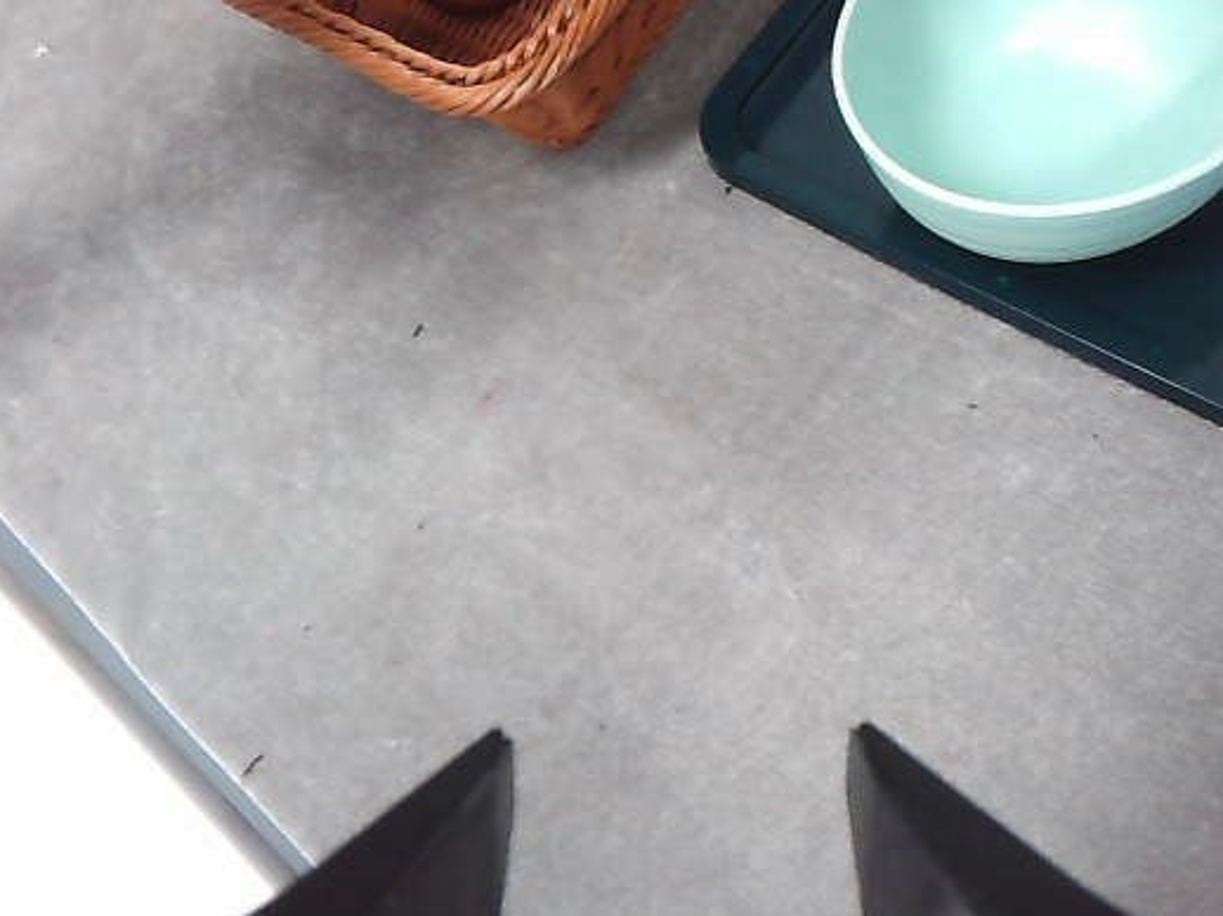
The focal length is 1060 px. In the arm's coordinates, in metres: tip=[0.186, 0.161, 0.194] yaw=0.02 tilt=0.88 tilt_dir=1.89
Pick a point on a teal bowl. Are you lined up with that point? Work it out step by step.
Teal bowl: pixel (1051, 97)
Going straight down, the gripper lands at: (900, 907)
Gap right in the image ≈ 0.070 m
Gap up in the image ≈ 0.237 m
Image right, in the arm's axes = (cos(yaw), sin(yaw)) = (cos(0.02), sin(0.02)) = (1.000, 0.020)
Image up, in the arm's axes = (-sin(yaw), cos(yaw)) = (-0.020, 1.000)
Move = gap right · image right + gap up · image up = 0.070 · (1.000, 0.020) + 0.237 · (-0.020, 1.000) = (0.065, 0.238) m
Target = tip + move = (0.186, 0.161) + (0.065, 0.238) = (0.251, 0.399) m
Length of the move = √(0.065² + 0.238²) = 0.247 m
Lined up (within 0.02 m)? 0.247 ≥ 0.02, so no
